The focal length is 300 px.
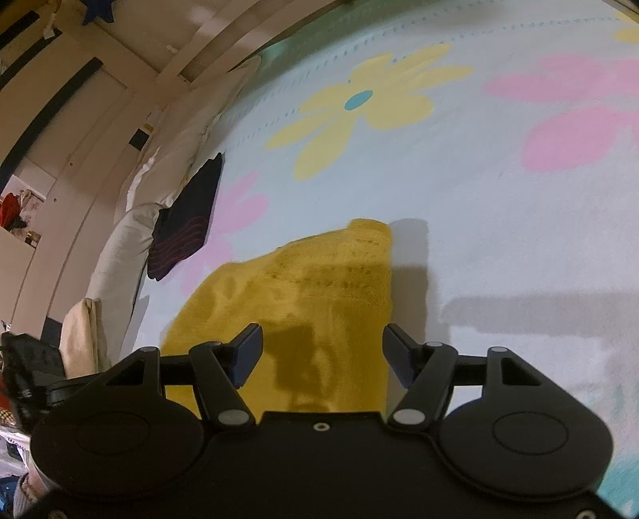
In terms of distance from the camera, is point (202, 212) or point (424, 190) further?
point (202, 212)

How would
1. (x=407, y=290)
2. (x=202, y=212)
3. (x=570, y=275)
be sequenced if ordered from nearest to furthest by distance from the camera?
(x=570, y=275) < (x=407, y=290) < (x=202, y=212)

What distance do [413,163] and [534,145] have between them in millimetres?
125

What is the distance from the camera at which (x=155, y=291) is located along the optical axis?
1.729 feet

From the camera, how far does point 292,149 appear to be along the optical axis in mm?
441

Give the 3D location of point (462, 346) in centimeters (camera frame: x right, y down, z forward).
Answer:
(9.2, 5.7, 18.4)

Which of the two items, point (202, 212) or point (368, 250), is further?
point (202, 212)

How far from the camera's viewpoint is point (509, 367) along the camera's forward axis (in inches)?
3.02

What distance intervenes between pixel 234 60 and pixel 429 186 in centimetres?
99.9

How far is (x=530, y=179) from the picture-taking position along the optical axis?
0.199m

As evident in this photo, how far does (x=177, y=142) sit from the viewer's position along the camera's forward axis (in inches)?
28.58

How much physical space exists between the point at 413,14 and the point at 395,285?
59.9cm

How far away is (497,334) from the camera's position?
173 mm

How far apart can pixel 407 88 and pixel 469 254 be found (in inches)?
10.56

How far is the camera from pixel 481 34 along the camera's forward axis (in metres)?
0.309

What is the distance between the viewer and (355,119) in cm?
38.0

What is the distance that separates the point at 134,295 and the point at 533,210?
71.8 centimetres

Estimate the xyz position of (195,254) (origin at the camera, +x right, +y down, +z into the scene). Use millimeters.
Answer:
(-226, -16, 481)

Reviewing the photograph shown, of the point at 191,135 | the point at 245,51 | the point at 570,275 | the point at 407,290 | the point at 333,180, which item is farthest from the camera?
the point at 245,51

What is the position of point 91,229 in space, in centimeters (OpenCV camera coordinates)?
(-74.3, -10.7, 72.3)

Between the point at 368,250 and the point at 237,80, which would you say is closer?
the point at 368,250

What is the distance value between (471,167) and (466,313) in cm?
13.5

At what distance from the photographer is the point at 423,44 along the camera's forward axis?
37.7cm
